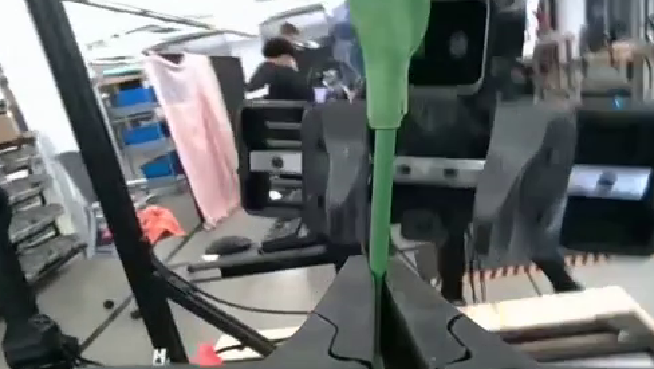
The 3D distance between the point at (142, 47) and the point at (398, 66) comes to 541 centimetres.
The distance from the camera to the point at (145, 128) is 497 centimetres.
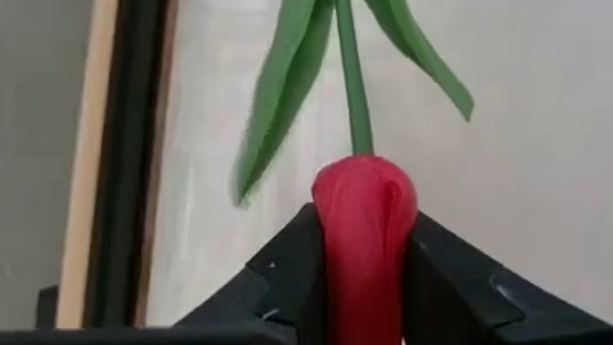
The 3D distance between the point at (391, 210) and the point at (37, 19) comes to 139 centimetres.
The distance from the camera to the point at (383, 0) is 14 centimetres.
